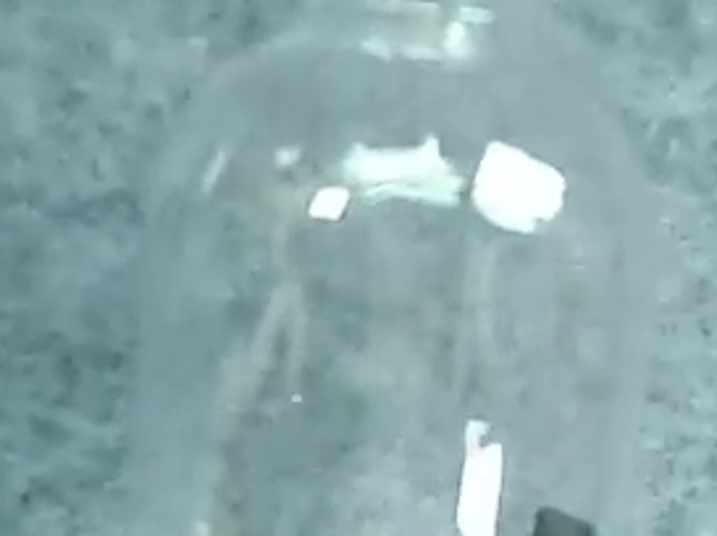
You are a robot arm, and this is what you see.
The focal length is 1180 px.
If you measured straight from point x=263, y=471 to point x=77, y=482 with a ruler, what would you get? No need to be exact. Write numbers in words.
two centimetres
If you measured straight from point x=303, y=208 to point x=35, y=363 with a ruler, what would you get? No need to be exact. Write numbers in words.
three centimetres
If you measured straight from point x=240, y=421 to point x=140, y=132 with a ruler, what would you get? No need to be exact. Write numbers in words.
three centimetres
In this picture, how far from the camera is point x=35, y=363? No need to be exact. Write numbers in words.
twelve centimetres
